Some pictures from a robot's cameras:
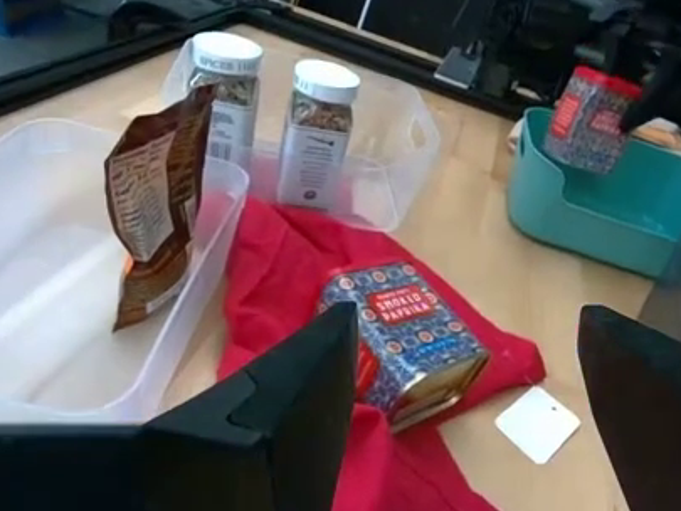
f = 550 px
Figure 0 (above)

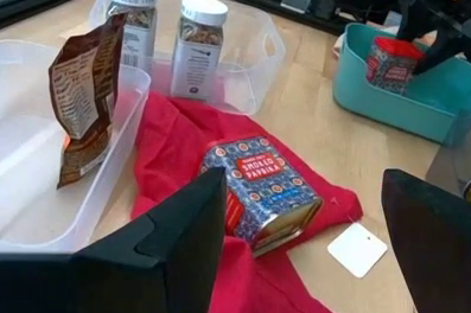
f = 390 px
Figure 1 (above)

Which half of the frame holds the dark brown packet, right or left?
left
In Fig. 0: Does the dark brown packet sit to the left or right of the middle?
left
